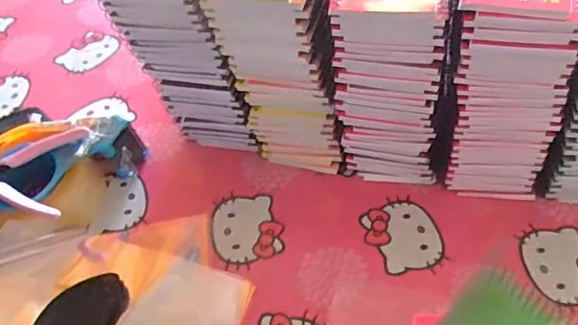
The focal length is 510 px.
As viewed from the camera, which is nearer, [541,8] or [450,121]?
[541,8]

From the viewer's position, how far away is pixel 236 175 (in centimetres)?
59.1

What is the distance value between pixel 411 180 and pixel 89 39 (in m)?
0.508

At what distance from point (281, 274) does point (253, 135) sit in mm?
160

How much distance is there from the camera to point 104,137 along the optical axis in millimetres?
567

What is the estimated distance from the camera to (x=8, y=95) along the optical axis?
722 mm

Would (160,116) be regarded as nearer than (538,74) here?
No

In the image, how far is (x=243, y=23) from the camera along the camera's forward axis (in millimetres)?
443

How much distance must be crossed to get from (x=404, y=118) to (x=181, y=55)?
228mm

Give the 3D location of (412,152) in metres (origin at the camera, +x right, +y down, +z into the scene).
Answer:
(0.126, -0.010, 0.511)

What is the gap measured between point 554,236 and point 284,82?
30.9cm

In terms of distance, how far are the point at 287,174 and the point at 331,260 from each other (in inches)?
4.66

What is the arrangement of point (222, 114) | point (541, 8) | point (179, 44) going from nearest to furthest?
1. point (541, 8)
2. point (179, 44)
3. point (222, 114)

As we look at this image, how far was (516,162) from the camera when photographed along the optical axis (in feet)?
1.592

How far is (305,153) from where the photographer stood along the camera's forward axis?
0.574 m

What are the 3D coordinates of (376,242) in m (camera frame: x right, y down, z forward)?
(0.090, 0.082, 0.517)

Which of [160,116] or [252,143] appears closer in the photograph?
[252,143]

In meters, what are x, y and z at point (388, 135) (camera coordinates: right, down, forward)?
(0.099, -0.027, 0.501)

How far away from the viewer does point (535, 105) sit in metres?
0.427

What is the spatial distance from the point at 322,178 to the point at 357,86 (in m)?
0.147

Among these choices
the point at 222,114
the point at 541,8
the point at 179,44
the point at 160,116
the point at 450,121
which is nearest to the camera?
the point at 541,8

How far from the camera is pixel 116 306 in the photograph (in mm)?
501

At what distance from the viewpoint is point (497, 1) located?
0.375m
